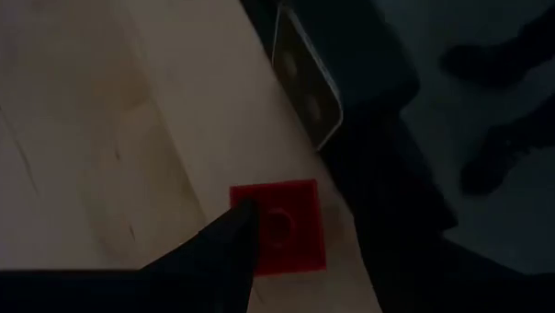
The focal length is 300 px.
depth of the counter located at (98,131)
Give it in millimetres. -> ~137 mm
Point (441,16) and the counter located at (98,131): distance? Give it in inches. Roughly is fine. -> ~7 in
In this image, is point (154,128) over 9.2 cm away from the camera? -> yes
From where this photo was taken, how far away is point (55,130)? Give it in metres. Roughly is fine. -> ~0.14 m
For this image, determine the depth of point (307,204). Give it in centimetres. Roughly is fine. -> ~11 cm
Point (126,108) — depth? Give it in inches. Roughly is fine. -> ~5 in
